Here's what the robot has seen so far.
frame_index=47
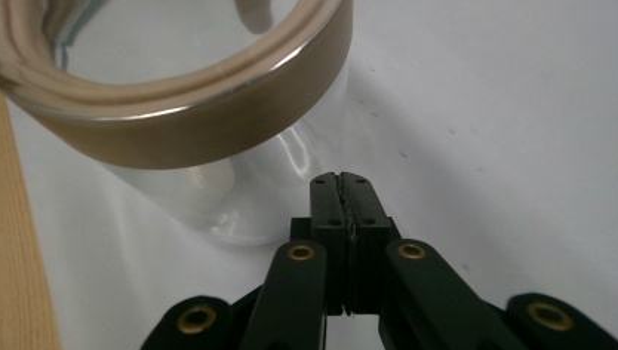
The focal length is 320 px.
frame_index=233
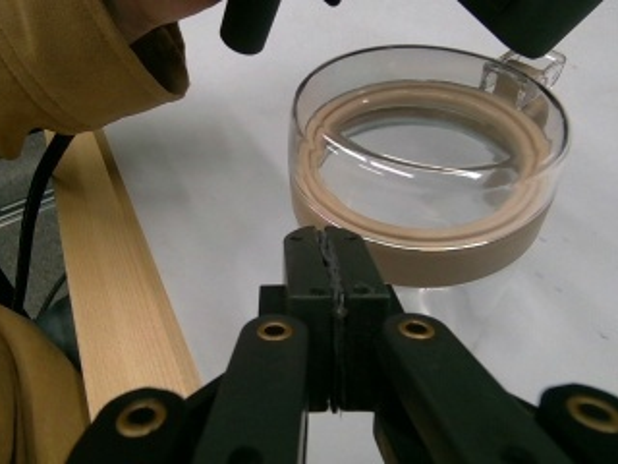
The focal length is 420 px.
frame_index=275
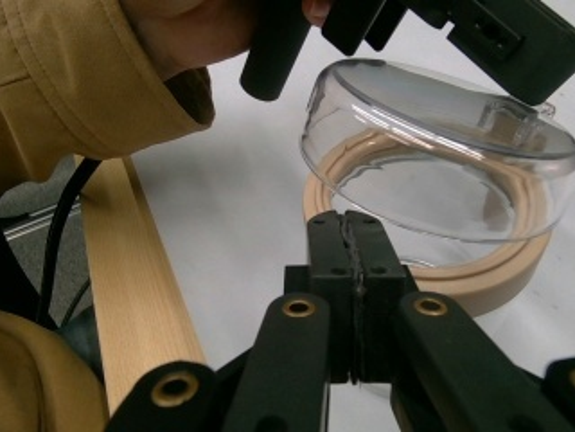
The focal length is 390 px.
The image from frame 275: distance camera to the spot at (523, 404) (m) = 0.046
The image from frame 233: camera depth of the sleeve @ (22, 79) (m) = 0.201
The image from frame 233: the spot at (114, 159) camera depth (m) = 0.288
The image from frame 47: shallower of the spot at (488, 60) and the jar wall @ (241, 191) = jar wall @ (241, 191)
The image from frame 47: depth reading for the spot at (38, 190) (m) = 0.157
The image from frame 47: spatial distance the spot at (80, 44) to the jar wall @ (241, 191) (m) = 0.154
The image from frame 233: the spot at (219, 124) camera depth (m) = 0.303
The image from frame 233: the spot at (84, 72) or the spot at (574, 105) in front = spot at (84, 72)
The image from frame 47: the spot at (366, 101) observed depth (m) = 0.164
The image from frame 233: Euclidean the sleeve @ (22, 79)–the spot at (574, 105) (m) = 0.328
